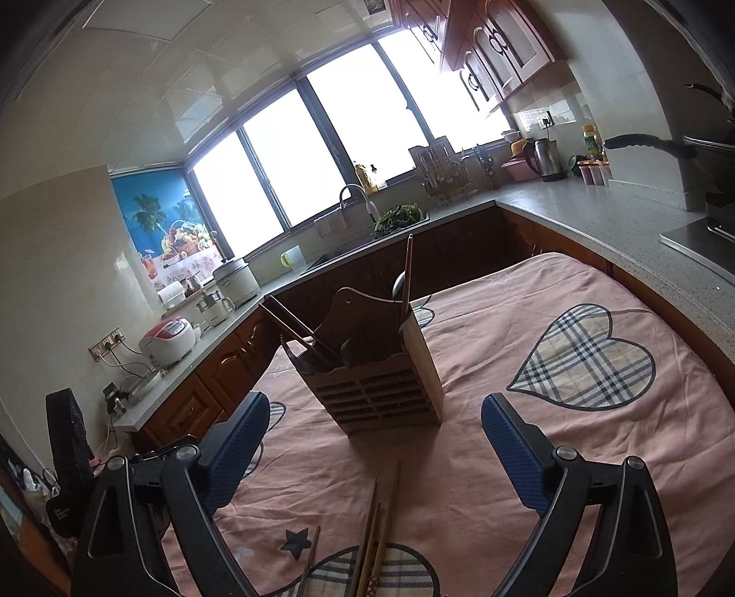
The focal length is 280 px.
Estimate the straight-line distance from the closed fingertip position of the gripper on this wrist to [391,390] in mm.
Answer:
195

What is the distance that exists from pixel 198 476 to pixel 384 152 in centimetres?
216.8

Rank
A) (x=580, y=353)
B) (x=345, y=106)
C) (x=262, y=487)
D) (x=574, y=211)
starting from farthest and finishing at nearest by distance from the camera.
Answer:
(x=345, y=106) > (x=574, y=211) > (x=262, y=487) > (x=580, y=353)

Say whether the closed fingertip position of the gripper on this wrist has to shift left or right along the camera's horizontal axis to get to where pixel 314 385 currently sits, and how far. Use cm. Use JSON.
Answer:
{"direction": "left", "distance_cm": 7.5}

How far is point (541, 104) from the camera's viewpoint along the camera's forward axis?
103.3cm

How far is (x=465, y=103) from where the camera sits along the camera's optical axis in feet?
5.038

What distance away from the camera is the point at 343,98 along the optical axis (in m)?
1.681

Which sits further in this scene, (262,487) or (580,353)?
(262,487)

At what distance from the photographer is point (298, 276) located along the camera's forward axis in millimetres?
1624

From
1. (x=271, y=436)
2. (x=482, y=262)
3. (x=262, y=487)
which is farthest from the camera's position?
(x=482, y=262)

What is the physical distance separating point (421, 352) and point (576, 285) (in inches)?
13.10

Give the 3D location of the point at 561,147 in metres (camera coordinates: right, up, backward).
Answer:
(1.004, 0.899, -1.063)

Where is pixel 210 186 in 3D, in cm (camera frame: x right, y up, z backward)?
(-151.8, 120.3, -212.1)

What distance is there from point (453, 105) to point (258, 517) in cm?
233.2

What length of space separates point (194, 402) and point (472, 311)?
1.135 meters

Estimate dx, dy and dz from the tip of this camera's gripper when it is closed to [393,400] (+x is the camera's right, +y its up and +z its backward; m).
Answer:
(0.023, -0.065, -0.196)

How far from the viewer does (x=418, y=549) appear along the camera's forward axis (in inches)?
7.46

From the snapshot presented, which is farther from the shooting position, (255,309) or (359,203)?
(359,203)

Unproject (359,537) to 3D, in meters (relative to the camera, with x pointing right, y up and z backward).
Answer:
(-0.014, -0.227, -0.222)

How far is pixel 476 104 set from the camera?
137.2cm

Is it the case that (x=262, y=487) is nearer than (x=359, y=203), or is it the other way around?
(x=262, y=487)

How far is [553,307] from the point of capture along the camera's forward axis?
40.2 cm

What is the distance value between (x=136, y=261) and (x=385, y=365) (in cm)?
190.7

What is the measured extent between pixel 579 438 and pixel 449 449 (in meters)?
0.145

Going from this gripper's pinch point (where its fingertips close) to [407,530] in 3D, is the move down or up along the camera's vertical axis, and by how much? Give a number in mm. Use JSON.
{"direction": "down", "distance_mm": 170}

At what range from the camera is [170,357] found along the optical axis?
113.2cm

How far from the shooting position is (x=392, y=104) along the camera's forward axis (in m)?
1.658
